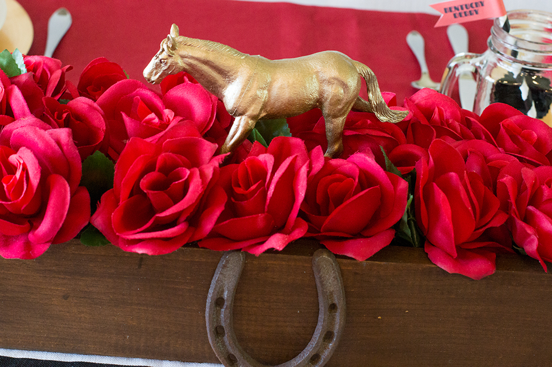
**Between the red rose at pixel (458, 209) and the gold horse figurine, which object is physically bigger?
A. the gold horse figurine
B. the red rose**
A. the gold horse figurine

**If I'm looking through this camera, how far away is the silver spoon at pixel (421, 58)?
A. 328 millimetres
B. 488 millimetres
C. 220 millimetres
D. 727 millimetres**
D. 727 millimetres

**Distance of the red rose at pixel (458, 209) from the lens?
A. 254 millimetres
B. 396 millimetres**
B. 396 millimetres

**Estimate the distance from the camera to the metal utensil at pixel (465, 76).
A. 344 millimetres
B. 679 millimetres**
B. 679 millimetres

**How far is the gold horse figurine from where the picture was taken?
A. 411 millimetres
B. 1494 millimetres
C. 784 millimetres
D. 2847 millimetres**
A. 411 millimetres

